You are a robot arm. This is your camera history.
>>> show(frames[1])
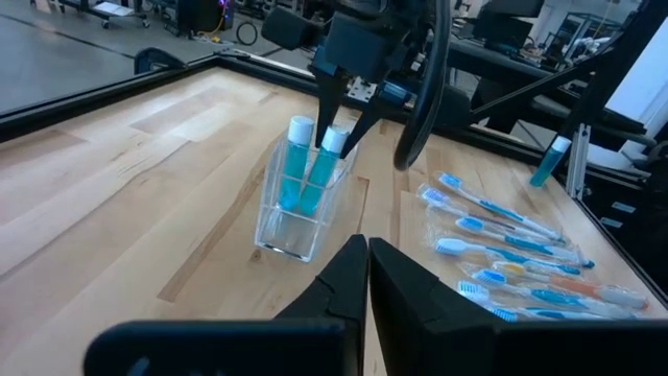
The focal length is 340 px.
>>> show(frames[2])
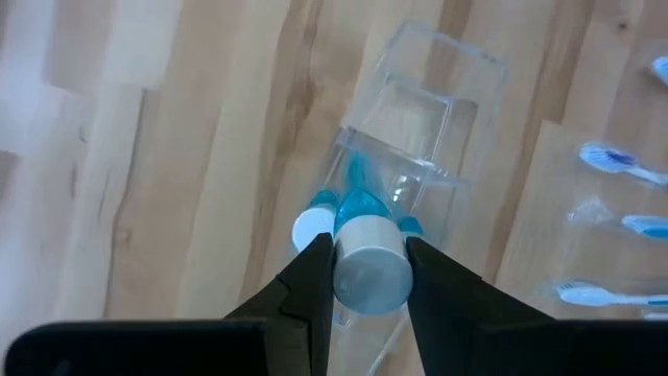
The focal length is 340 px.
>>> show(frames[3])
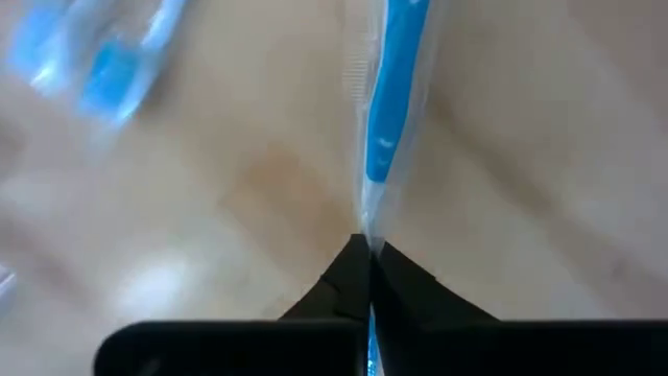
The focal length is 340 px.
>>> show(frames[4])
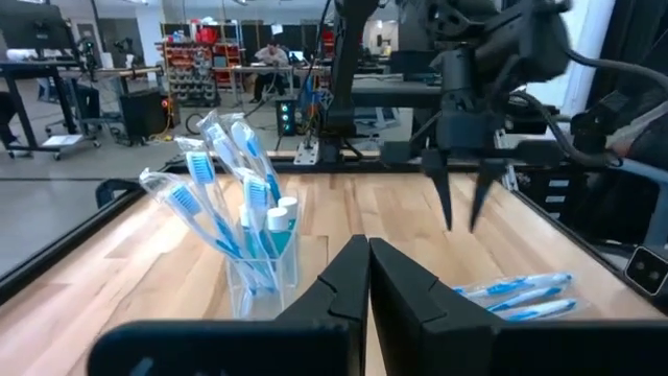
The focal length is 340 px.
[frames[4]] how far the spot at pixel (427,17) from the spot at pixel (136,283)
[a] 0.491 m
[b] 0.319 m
a

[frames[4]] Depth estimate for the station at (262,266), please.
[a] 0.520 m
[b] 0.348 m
b

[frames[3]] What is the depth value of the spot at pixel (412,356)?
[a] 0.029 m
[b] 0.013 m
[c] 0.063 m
c

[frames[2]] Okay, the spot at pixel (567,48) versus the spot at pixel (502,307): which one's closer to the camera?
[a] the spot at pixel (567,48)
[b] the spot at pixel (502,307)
b

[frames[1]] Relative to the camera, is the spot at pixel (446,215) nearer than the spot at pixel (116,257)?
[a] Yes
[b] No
b

